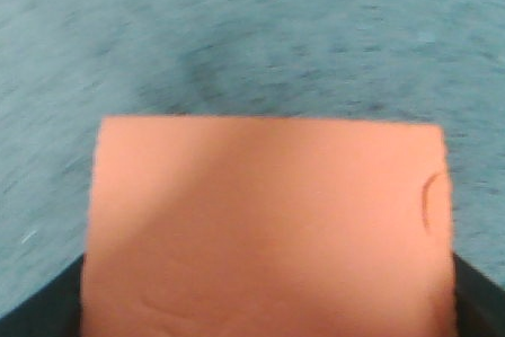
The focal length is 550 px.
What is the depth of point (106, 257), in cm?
9.0
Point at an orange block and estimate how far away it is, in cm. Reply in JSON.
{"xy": [267, 289], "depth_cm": 8.9}
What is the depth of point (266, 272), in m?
0.089
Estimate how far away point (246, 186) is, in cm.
9.2
